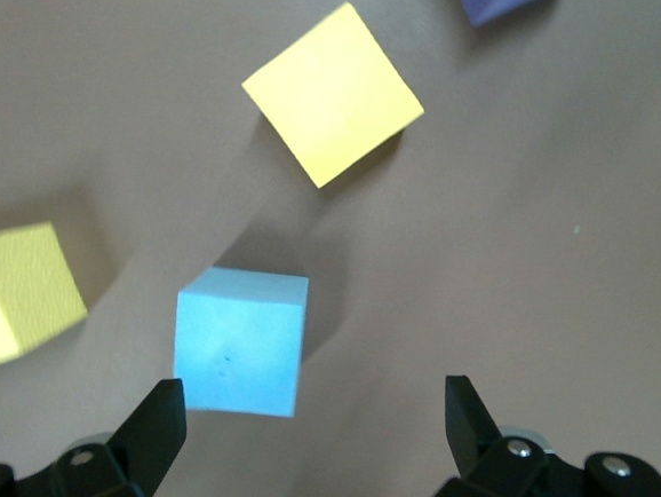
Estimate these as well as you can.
**Question:** Compared to the blue block at pixel x=239, y=339, is the yellow block at pixel x=333, y=95 down or up on screen?
Options: down | up
**Answer:** up

**Question:** In this gripper camera view, is the yellow block at pixel x=333, y=95 narrow enough to fit between fingers that open to 15 cm?
Options: Yes | No
**Answer:** Yes

